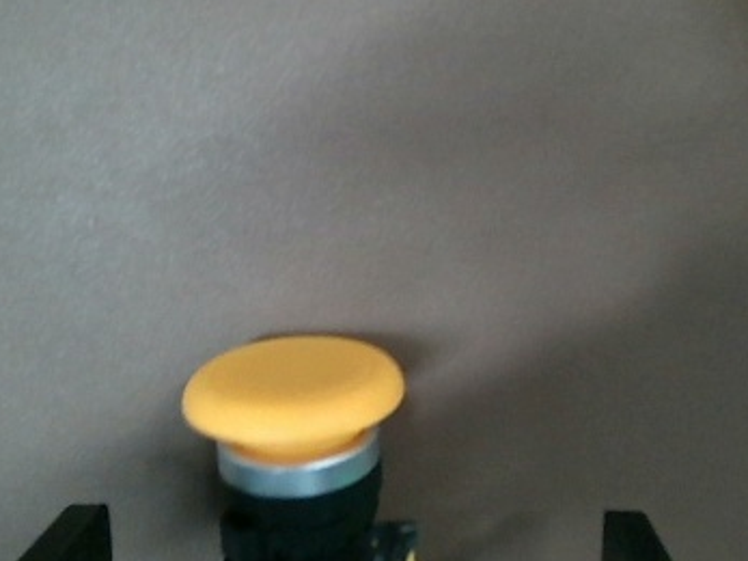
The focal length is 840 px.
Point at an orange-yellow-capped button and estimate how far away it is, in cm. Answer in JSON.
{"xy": [296, 398], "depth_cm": 14.9}
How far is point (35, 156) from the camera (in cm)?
16.7
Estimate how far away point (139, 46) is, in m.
0.163
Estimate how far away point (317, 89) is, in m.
0.163
